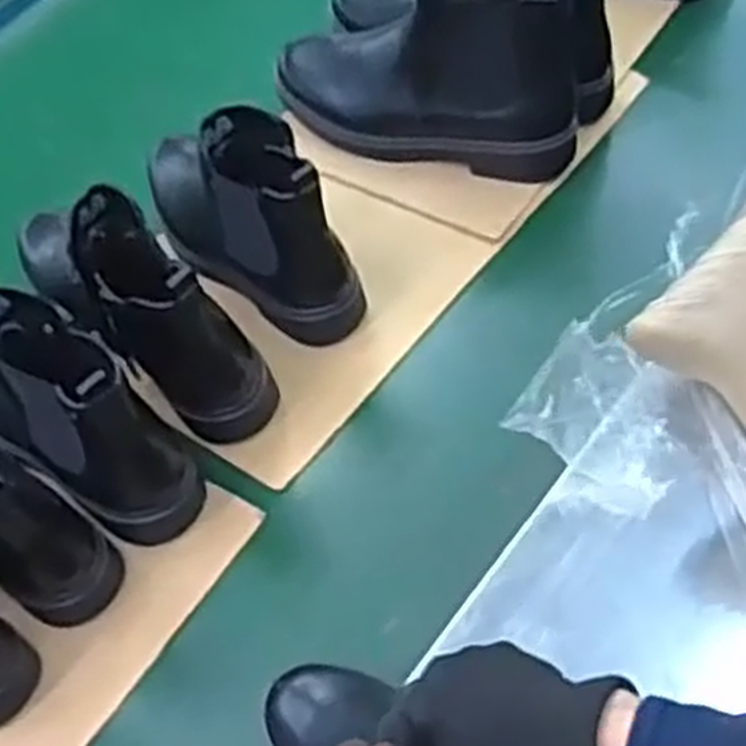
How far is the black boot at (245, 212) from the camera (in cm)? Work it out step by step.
Endpoints: (205, 116), (336, 343)
Real span ~ 20.2 cm
Span in the image = sqrt((336 - 205)**2 + (343 - 116)**2) = 262 px
Focal length ~ 1060 px
Depth = focal length * real span / span in the image = 1060 * 20.2 / 262 = 81.7 cm
